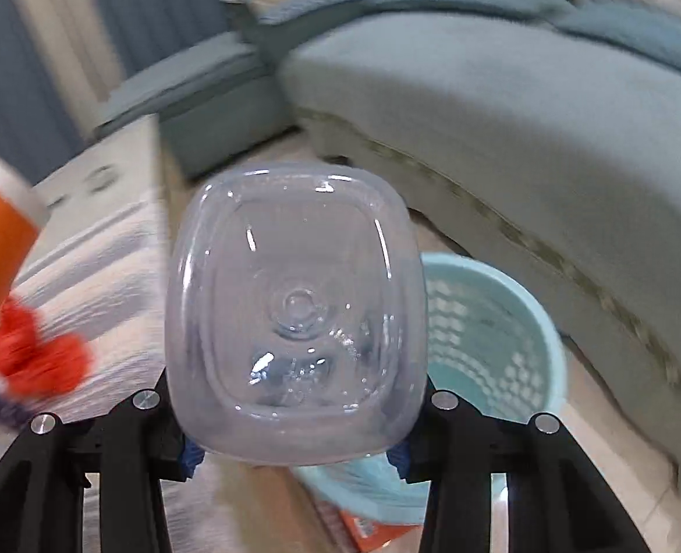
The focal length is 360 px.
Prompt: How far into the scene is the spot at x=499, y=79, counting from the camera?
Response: 48.0 centimeters.

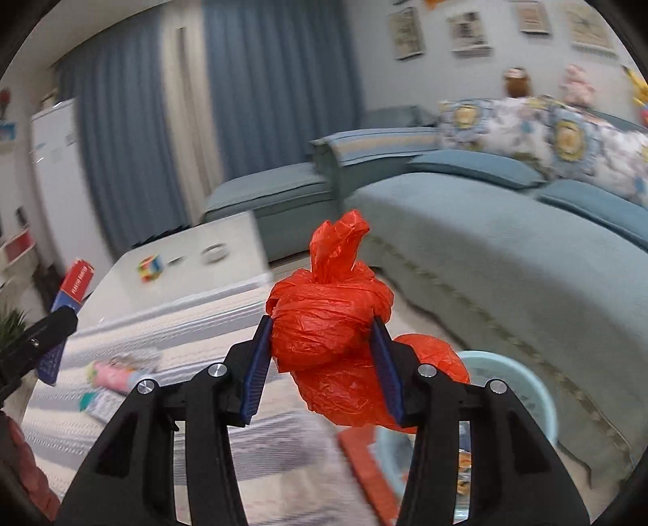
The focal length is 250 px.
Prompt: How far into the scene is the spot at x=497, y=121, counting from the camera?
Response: 79.2 centimeters.

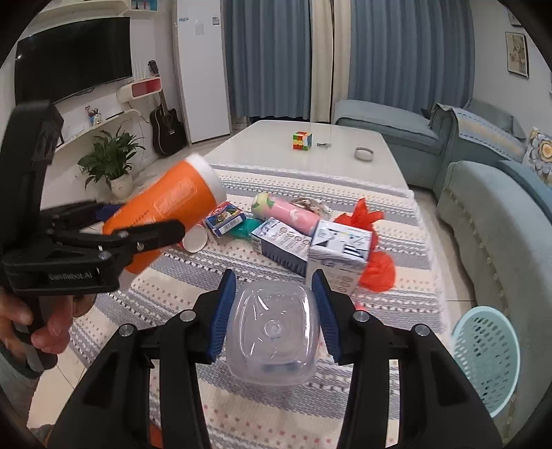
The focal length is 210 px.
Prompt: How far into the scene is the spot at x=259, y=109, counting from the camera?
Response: 217.2 centimeters.

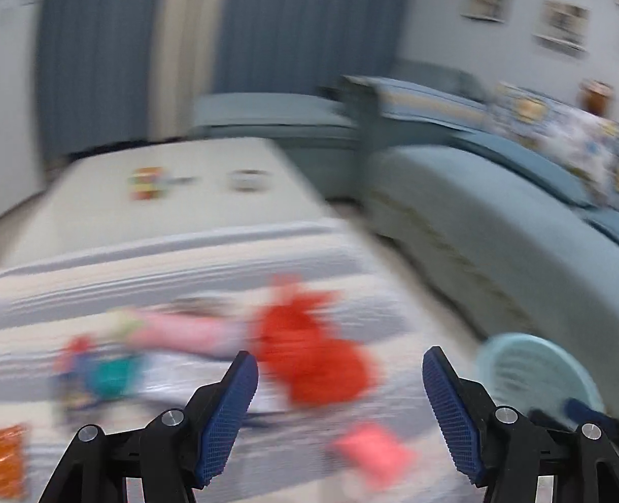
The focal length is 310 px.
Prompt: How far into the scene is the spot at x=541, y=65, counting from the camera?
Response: 115.1 centimeters.

